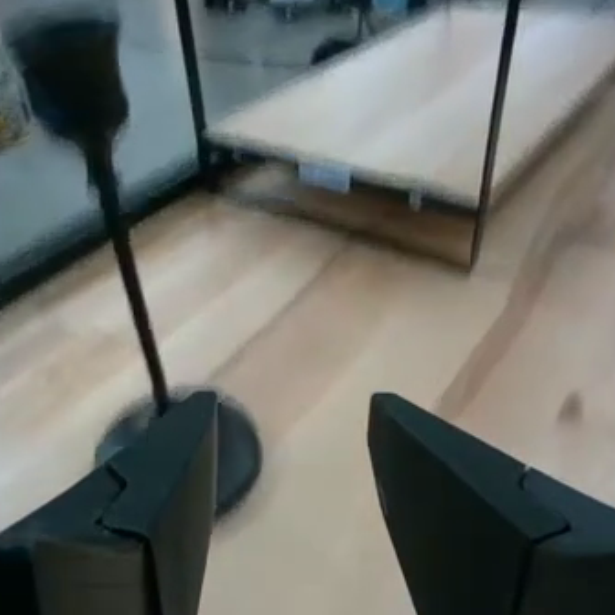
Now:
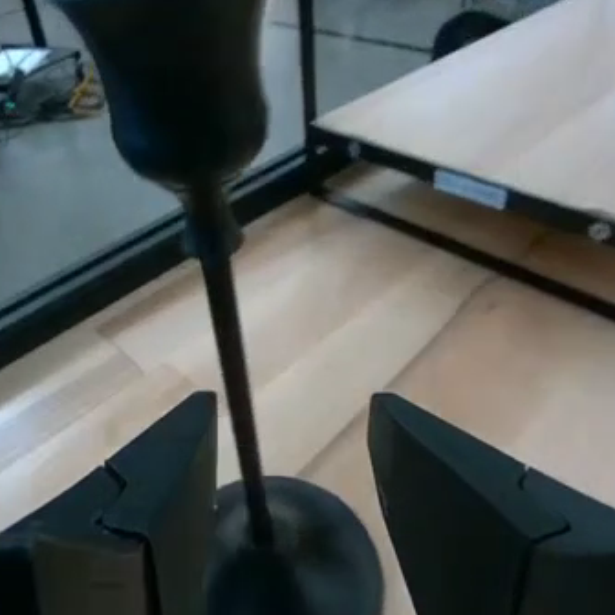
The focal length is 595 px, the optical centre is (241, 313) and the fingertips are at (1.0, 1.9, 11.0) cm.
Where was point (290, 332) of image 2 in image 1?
[188, 297]
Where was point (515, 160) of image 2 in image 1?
[359, 148]
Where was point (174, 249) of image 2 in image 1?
[92, 240]
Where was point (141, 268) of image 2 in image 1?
[69, 255]
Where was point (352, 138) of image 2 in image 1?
[234, 141]
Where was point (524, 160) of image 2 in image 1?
[366, 147]
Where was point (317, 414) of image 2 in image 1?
[211, 351]
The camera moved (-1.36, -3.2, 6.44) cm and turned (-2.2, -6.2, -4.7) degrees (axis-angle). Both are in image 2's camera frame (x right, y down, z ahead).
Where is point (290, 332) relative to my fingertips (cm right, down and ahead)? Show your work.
Match in image 1: (188, 297)
Lens distortion: small
With the camera's turn undone = (188, 297) rotated by (2.2, 6.2, 4.7) degrees = (255, 273)
Shift in y = 273 - 332 = -59 px
Pixels from centre = 273 - 313 = -40 px
Depth = (focal length × move down - pixels from centre × move ahead) / shift = (595 × (-3.2) - (-40) × 6.44) / (-59) = (-1904 - (-257.6)) / (-59) = -1646.4 / (-59) = 27.9 cm
Right of the camera = (x - centre x) × depth / focal length = (290 - 241) × 27.9 / 595 = 2.3 cm
Down from the camera = (y - centre y) × depth / focal length = (332 - 313) × 27.9 / 595 = 0.9 cm
From the fingertips = (right, down, depth) - fingertips = (2.3, 0.9, 27.9) - (1.0, 1.9, 11.0) = (1.3, -1.0, 16.9) cm
Between the fingers? no
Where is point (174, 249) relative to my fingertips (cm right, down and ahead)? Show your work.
Match in image 1: (92, 240)
Lens distortion: small
With the camera's turn undone = (92, 240) rotated by (2.2, 6.2, 4.7) degrees = (165, 209)
Shift in y = 209 - 249 = -40 px
Pixels from centre = 209 - 313 = -104 px
Depth = (focal length × move down - pixels from centre × move ahead) / shift = (595 × (-3.2) - (-104) × 6.44) / (-40) = (-1904 - (-669.76)) / (-40) = -1234.24 / (-40) = 30.9 cm
Right of the camera = (x - centre x) × depth / focal length = (174 - 241) × 30.9 / 595 = -3.5 cm
Down from the camera = (y - centre y) × depth / focal length = (249 - 313) × 30.9 / 595 = -3.3 cm
From the fingertips = (right, down, depth) - fingertips = (-3.5, -3.3, 30.9) - (1.0, 1.9, 11.0) = (-4.5, -5.2, 19.9) cm
Between the fingers? no
